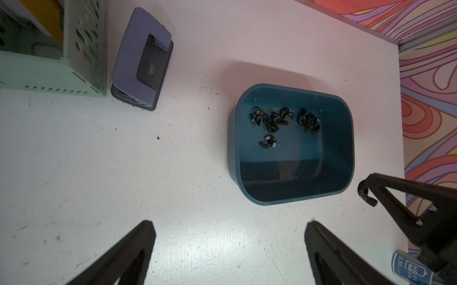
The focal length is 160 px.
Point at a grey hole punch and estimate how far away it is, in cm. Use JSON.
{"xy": [132, 85], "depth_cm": 18.9}
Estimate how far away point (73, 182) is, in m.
0.20
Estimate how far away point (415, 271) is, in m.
0.40
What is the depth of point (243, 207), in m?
0.28
